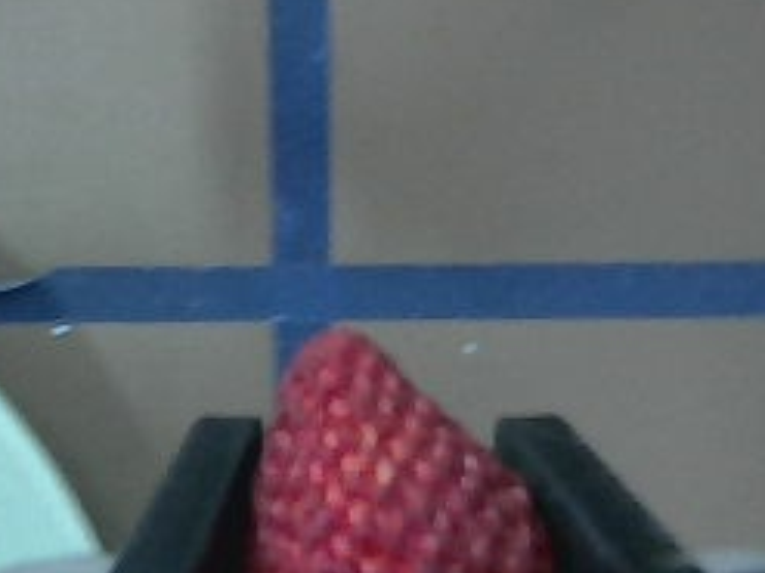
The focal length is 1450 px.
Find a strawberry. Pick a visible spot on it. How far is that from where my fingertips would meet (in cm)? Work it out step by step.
Where the fingertips would meet: at (383, 501), depth ≈ 15.9 cm
Strawberry: at (401, 543), depth ≈ 13.2 cm
Ahead = object depth − fingertip depth = 13.2 − 15.9 = -2.7 cm
Right of the fingertips ≈ 0.0 cm
Down from the fingertips ≈ -0.3 cm
Total distance = √(ahead² + right² + down²) = √((-2.7)² + 0.0² + (-0.3)²) = 2.7 cm
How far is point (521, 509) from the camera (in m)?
0.138
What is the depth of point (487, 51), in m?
0.233
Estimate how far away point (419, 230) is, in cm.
23.8
